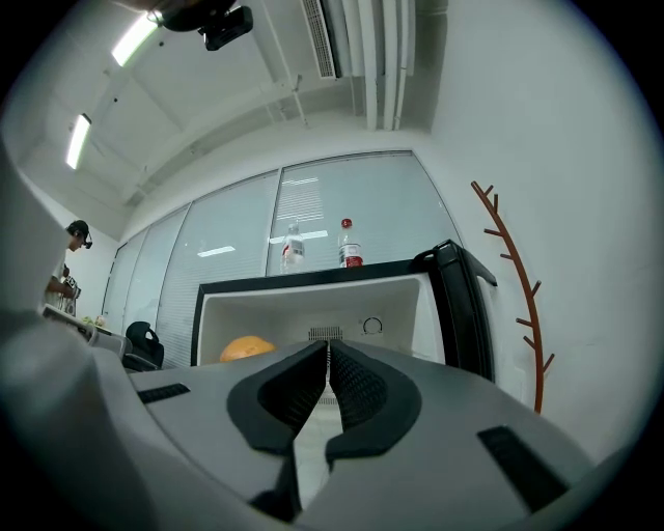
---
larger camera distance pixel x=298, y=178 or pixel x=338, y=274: pixel x=298, y=178
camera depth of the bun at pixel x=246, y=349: 17.6 centimeters
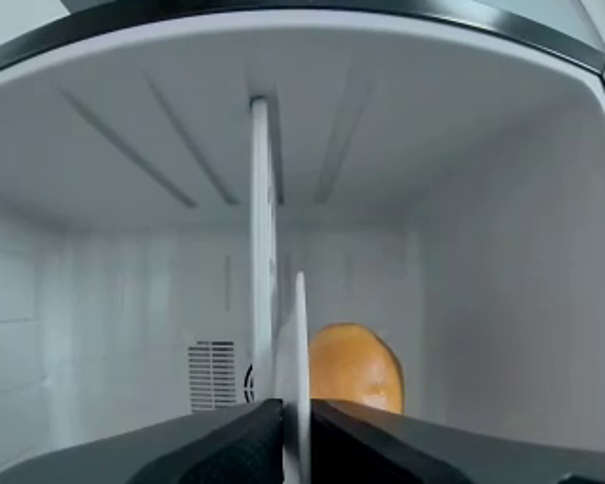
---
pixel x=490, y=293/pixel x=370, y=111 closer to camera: pixel x=370, y=111
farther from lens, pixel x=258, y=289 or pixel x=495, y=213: pixel x=495, y=213
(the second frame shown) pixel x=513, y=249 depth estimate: 14.7 centimeters
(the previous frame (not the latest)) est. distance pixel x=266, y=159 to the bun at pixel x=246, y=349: 160.8 centimeters
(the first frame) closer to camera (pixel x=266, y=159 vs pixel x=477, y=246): pixel x=477, y=246
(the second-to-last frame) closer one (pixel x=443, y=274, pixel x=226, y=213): pixel x=443, y=274
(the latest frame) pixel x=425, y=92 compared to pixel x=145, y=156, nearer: pixel x=425, y=92
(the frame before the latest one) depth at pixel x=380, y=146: 107.1 centimeters
